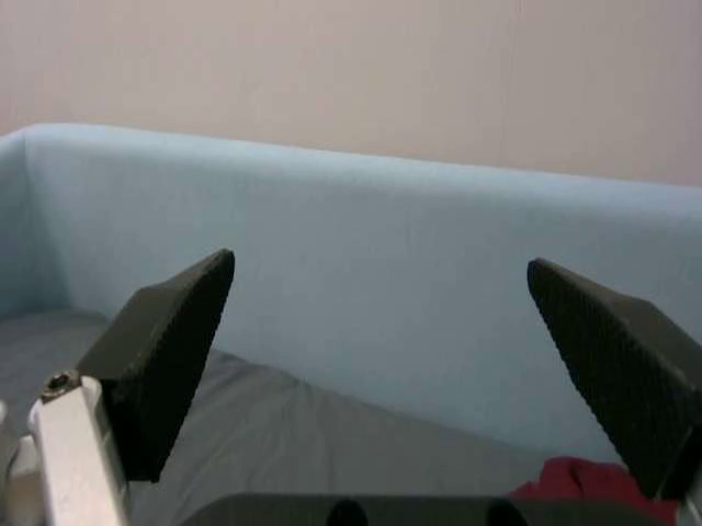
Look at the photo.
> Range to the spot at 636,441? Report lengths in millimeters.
81 mm
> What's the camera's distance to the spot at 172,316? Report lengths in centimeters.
8.8 cm
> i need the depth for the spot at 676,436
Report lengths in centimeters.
7.2 cm
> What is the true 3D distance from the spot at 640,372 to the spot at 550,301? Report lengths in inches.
1.4 in
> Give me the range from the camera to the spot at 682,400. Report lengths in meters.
0.071 m
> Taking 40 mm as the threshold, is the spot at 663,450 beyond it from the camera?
Yep
